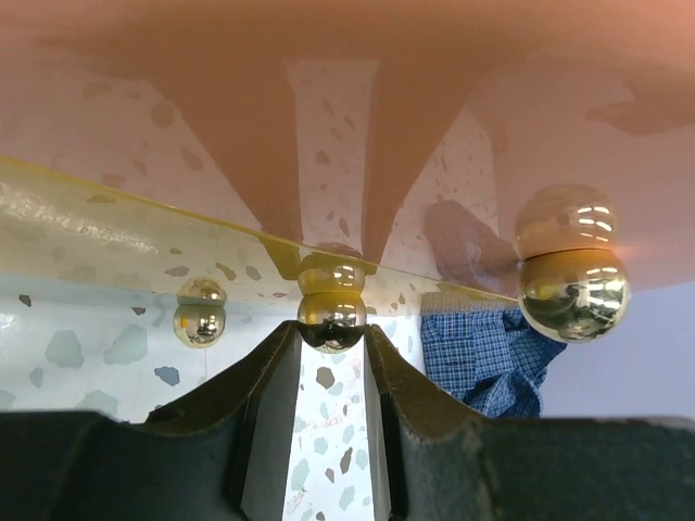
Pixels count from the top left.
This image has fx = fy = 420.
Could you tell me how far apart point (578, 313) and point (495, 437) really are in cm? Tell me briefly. Going straight from point (578, 313) to point (495, 437) covers 6.4cm.
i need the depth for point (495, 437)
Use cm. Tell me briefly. From the viewpoint of this photo, point (495, 437) is 3.3cm away.
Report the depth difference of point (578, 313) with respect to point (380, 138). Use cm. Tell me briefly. Along the optical axis, point (578, 313) is offset behind point (380, 138) by 3.6cm.
